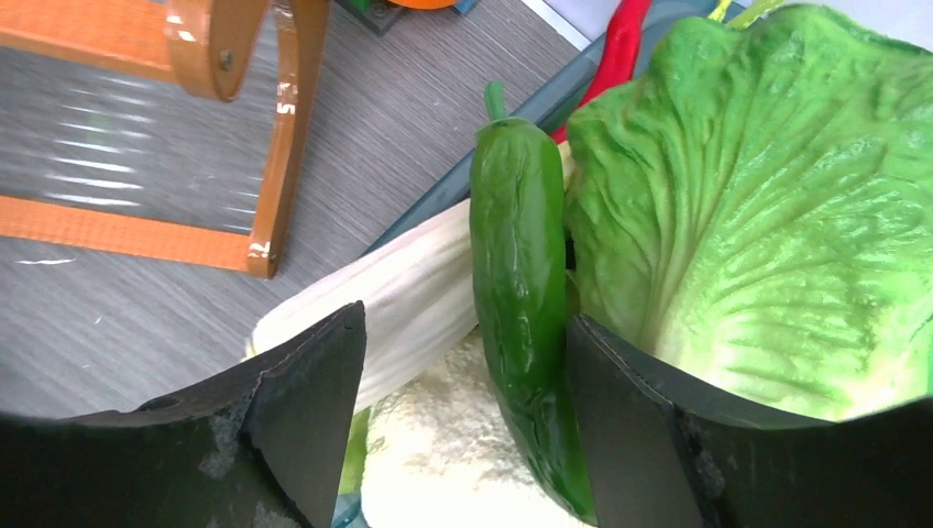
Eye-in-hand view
Query: Would pushing the green cucumber to the left, as seen from the camera, move it toward the cabbage leaf?
Result: No
Query: If a tape measure were stretched from the white leek to the cabbage leaf, which way would it unroll in the image, right or left?
Result: Right
